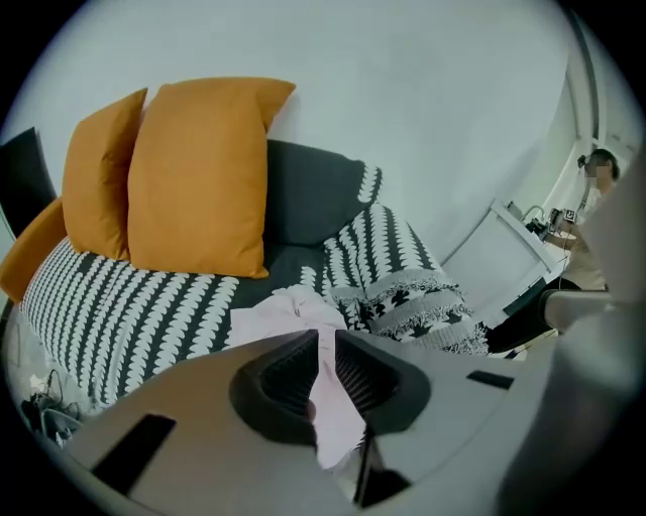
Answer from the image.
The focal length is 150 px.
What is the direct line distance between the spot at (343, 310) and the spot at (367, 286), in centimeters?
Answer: 8.4 cm
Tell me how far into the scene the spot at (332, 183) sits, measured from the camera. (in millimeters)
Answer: 423 mm
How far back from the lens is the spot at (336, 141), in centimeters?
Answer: 39.6 cm
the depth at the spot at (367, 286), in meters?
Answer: 0.366 m
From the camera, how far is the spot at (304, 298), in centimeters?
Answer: 27.4 cm
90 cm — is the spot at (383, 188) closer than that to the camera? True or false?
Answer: true
